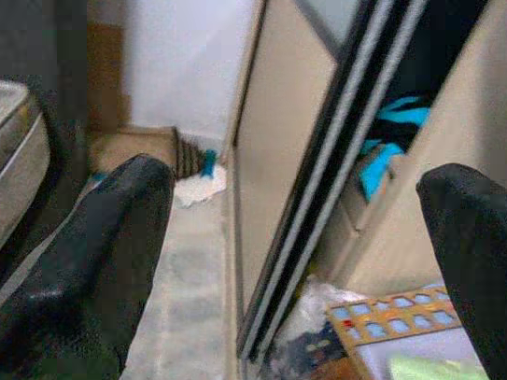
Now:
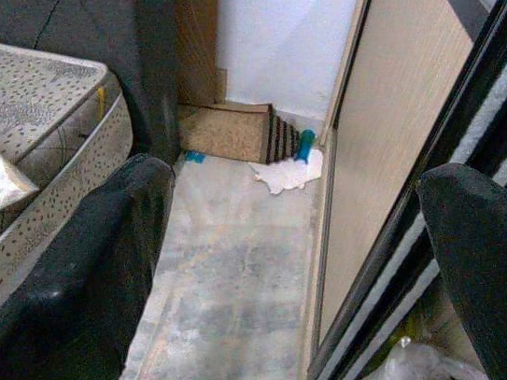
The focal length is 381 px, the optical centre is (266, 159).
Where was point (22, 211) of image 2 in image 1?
out of view
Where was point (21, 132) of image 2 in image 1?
out of view
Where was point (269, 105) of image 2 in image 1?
[173, 128]
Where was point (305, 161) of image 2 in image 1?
[211, 176]
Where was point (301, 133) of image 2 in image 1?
[204, 151]
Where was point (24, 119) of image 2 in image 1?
out of view
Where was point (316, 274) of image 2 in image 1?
[232, 265]
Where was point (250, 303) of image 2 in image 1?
[176, 300]
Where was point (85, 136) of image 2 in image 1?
[11, 151]
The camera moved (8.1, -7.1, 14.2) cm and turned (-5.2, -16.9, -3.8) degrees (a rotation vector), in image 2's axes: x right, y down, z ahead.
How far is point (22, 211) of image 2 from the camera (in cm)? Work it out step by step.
Same point in image 1: out of view, so can't triangulate
Depth ≈ 58.6 cm
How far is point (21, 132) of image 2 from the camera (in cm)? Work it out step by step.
Same point in image 1: out of view, so can't triangulate
Depth ≈ 64.1 cm
